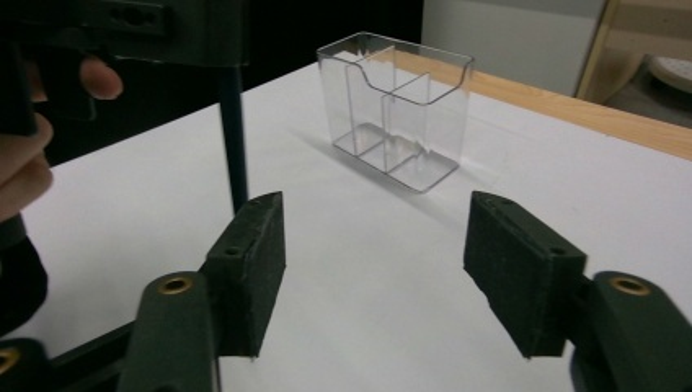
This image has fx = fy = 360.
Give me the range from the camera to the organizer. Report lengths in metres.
0.34 meters
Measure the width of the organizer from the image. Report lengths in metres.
0.13 meters
